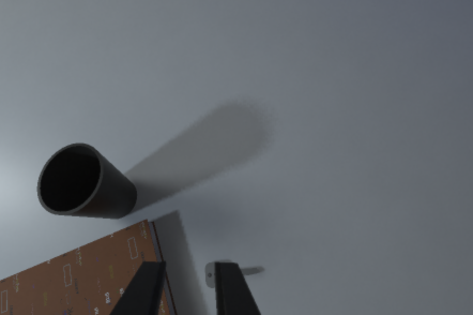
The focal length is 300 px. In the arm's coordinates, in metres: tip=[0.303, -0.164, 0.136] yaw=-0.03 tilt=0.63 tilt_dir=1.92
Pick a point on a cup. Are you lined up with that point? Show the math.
Cup: pixel (80, 180)
Where the gripper would land, going straight down: (251, 269)
Gap right in the picture ≈ -0.180 m
Gap up in the picture ≈ 0.087 m
Picture right, in the arm's axes = (cos(yaw), sin(yaw)) = (cos(-0.03), sin(-0.03)) = (1.000, -0.030)
Picture up, in the arm's axes = (-sin(yaw), cos(yaw)) = (0.030, 1.000)
Move = gap right · picture right + gap up · picture up = -0.180 · (1.000, -0.030) + 0.087 · (0.030, 1.000) = (-0.177, 0.092) m
Target = tip + move = (0.303, -0.164) + (-0.177, 0.092) = (0.126, -0.072) m
Distance to move = √((-0.177)² + 0.092²) = 0.199 m
Lined up (within 0.02 m)? 0.199 ≥ 0.02, so no
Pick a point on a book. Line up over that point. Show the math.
Book: pixel (75, 290)
Where the gripper would land, going straight down: (251, 269)
Gap right in the picture ≈ -0.179 m
Gap up in the picture ≈ -0.023 m
Picture right, in the arm's axes = (cos(yaw), sin(yaw)) = (cos(-0.03), sin(-0.03)) = (1.000, -0.030)
Picture up, in the arm's axes = (-sin(yaw), cos(yaw)) = (0.030, 1.000)
Move = gap right · picture right + gap up · picture up = -0.179 · (1.000, -0.030) + (-0.023) · (0.030, 1.000) = (-0.180, -0.018) m
Target = tip + move = (0.303, -0.164) + (-0.180, -0.018) = (0.123, -0.182) m
Distance to move = √((-0.180)² + (-0.018)²) = 0.181 m
Lined up already (within 0.02 m)? 0.181 ≥ 0.02, so no
